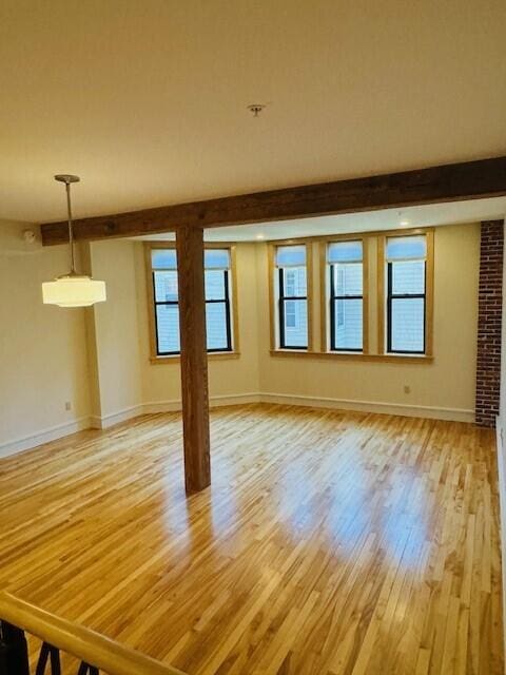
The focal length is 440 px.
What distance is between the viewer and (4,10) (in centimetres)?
120

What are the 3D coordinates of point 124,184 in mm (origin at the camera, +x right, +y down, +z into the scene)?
(-931, -1115, 3209)

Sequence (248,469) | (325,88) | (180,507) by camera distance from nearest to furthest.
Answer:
(325,88) < (180,507) < (248,469)

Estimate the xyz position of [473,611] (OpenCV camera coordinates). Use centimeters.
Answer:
(124, 153, 247)

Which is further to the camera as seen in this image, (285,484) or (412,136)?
(285,484)

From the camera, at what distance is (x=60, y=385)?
18.6 feet

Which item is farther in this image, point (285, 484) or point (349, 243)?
point (349, 243)

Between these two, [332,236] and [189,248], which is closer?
[189,248]

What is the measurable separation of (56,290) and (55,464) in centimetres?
267

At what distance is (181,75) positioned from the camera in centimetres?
160

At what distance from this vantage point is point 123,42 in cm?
138

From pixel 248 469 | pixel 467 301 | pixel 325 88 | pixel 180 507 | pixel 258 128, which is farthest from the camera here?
pixel 467 301

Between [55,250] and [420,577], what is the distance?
515 centimetres

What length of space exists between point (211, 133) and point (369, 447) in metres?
4.01

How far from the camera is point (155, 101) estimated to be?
1.83 metres

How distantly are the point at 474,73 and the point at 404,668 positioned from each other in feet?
8.53

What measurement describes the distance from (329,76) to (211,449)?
4.26 meters

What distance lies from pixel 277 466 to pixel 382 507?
4.09 feet

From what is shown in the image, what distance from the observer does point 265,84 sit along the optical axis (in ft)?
5.56

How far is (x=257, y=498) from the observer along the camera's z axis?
3891 mm

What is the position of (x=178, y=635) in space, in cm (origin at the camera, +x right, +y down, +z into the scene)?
(-39, 158, 234)

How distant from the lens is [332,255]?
6.58m

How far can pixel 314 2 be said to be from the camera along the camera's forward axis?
3.92ft
